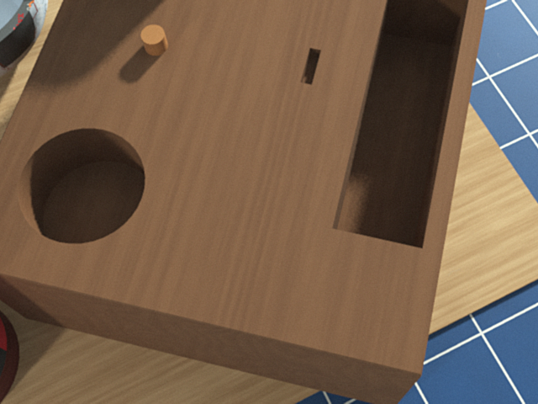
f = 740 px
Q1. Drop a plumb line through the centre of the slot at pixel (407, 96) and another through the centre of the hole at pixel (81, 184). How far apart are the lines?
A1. About 0.12 m

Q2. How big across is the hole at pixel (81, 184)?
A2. About 0.04 m

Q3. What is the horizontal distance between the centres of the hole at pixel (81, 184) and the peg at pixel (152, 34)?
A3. About 0.06 m

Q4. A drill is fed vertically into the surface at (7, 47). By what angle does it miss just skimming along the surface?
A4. About 6 degrees

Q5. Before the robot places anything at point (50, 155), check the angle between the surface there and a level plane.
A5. About 90 degrees

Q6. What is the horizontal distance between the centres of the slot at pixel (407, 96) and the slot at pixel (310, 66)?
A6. About 0.04 m

